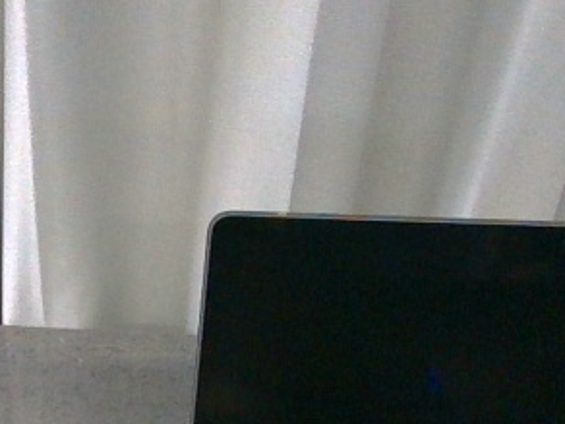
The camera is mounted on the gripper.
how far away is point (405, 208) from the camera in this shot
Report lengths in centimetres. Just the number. 65.2
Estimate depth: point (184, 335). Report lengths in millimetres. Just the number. 643
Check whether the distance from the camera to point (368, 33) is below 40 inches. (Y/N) Y
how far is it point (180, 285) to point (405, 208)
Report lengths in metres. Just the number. 0.197
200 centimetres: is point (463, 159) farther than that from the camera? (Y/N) N
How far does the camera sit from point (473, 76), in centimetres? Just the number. 59.9
